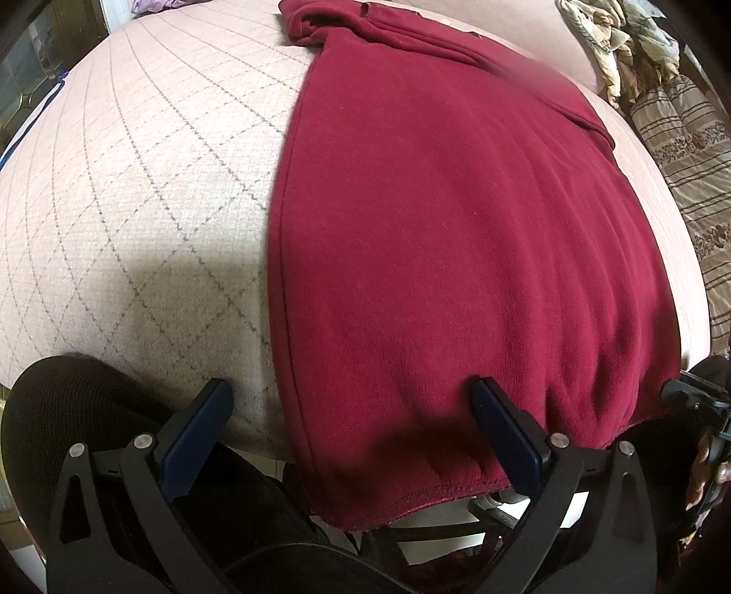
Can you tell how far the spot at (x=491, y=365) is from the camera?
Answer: Depth: 3.9 inches.
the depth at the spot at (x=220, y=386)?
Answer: 3.6 inches.
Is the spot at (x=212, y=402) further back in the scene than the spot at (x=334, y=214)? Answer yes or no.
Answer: no
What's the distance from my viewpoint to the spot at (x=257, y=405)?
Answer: 4.1 inches from the camera.
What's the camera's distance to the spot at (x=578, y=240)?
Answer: I'd say 4.8 inches.
